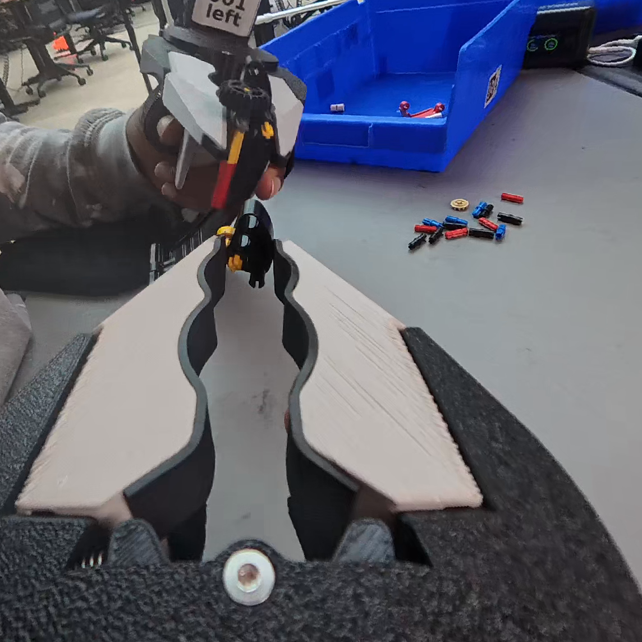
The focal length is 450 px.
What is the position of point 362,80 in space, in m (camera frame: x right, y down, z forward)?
(0.053, -0.331, 0.610)

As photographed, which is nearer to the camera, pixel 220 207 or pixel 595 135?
pixel 220 207

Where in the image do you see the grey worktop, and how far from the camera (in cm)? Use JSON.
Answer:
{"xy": [590, 330], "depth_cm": 26.5}

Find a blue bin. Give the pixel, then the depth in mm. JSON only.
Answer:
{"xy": [409, 74], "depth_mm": 615}

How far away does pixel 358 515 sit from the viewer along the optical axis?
7.1 cm

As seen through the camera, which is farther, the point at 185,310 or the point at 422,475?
the point at 185,310

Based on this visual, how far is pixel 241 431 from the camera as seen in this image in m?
0.237

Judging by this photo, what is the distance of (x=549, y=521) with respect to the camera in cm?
6.9

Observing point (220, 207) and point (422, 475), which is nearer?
point (422, 475)

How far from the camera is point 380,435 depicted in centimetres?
7.7

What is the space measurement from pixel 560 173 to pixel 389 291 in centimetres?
19.2

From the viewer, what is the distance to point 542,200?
1.179 feet

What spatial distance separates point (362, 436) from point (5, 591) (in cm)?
5.2

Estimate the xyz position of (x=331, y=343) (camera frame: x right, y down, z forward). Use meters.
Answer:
(0.001, 0.004, 0.094)

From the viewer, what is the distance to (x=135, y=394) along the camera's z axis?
0.077 metres

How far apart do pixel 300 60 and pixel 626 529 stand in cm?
49.8

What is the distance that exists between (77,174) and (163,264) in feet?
0.351

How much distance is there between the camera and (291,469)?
0.266ft

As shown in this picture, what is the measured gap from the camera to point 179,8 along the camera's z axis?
2.515 m
